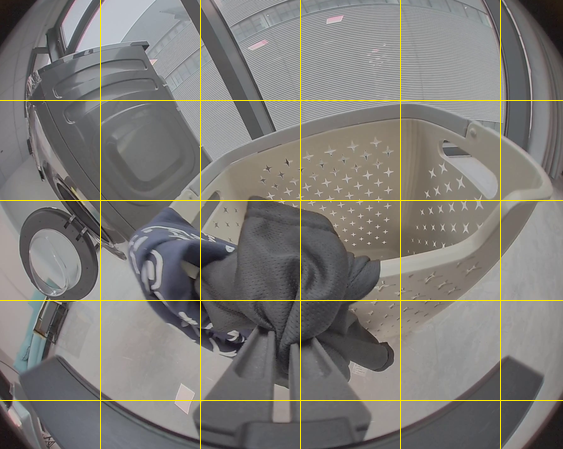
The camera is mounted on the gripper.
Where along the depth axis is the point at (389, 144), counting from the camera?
23cm
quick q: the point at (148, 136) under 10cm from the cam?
No
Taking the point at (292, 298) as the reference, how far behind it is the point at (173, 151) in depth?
34cm
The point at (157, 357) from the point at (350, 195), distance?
76cm
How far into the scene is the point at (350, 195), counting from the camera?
31cm
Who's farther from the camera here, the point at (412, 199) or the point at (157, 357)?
The point at (157, 357)
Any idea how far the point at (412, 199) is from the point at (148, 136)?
63cm
